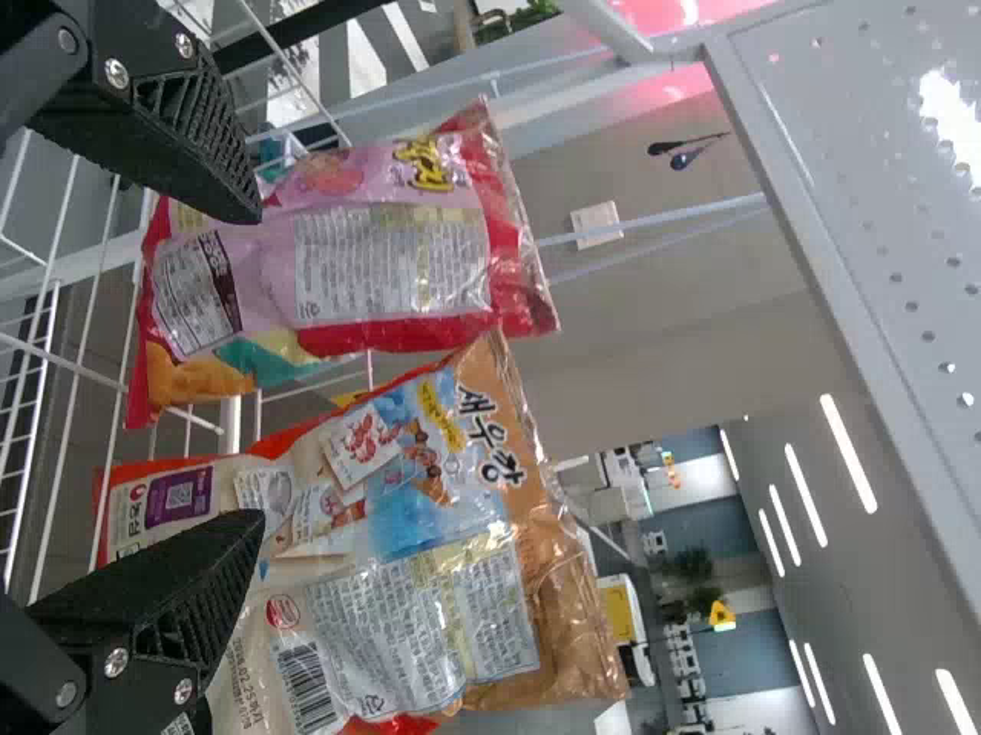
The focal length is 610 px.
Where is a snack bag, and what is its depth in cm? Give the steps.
Position in the image: (393, 245)
Edge pixels: (139, 304), (524, 215)
Size in the image = √((524 - 139)² + (304 - 215)²) = 395 px
Real size ≈ 20.7 cm
Depth = focal length × real size / size in the image = 610 × 20.7 / 395 = 32.0 cm
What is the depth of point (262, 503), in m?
0.268
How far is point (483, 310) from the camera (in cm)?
31.4
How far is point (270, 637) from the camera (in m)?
0.239
